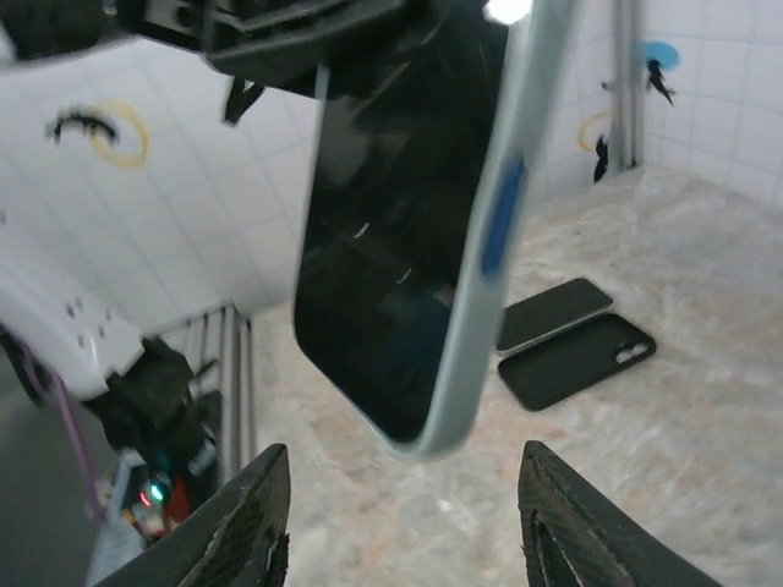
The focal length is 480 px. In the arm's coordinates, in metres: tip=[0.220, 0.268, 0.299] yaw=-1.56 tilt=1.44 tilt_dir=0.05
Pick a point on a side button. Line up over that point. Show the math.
Side button: at (502, 214)
Spot straight below the gripper: (406, 469)
Error right in the picture ≈ 0.028 m
Error up in the picture ≈ 0.016 m
Picture right, in the arm's axes = (cos(yaw), sin(yaw)) = (cos(-1.56), sin(-1.56)) = (0.011, -1.000)
Picture up, in the arm's axes = (-sin(yaw), cos(yaw)) = (1.000, 0.011)
Move = error right × picture right + error up × picture up = 0.028 × (0.011, -1.000) + 0.016 × (1.000, 0.011) = (0.016, -0.028) m
Goal = tip + move = (0.220, 0.268) + (0.016, -0.028) = (0.236, 0.240) m
Distance to move = √(0.016² + (-0.028)²) = 0.032 m
Lined up before moving (within 0.02 m)? 0.032 ≥ 0.02, so no
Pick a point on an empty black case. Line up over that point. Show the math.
Empty black case: at (576, 361)
Spot straight below the gripper: (406, 469)
Error right in the picture ≈ 0.104 m
Error up in the picture ≈ 0.307 m
Picture right, in the arm's axes = (cos(yaw), sin(yaw)) = (cos(-1.56), sin(-1.56)) = (0.011, -1.000)
Picture up, in the arm's axes = (-sin(yaw), cos(yaw)) = (1.000, 0.011)
Move = error right × picture right + error up × picture up = 0.104 × (0.011, -1.000) + 0.307 × (1.000, 0.011) = (0.308, -0.101) m
Goal = tip + move = (0.220, 0.268) + (0.308, -0.101) = (0.528, 0.167) m
Distance to move = √(0.308² + (-0.101)²) = 0.324 m
Lined up before moving (within 0.02 m)? 0.324 ≥ 0.02, so no
